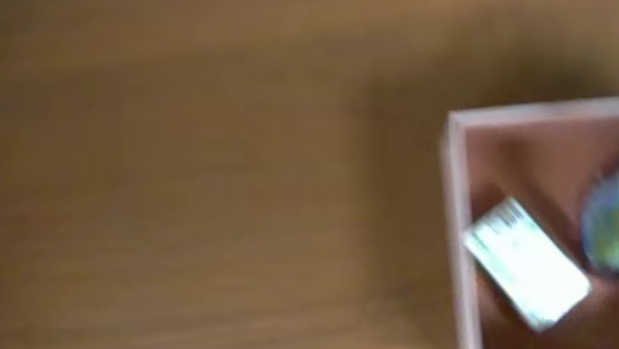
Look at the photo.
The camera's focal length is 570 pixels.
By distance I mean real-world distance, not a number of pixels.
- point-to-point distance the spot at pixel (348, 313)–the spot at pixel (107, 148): 10 in.
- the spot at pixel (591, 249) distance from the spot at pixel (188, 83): 14 in.
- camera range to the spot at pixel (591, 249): 16 in.
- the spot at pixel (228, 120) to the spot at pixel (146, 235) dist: 5 in.
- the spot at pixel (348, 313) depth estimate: 18 in.
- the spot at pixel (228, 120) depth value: 20 in.
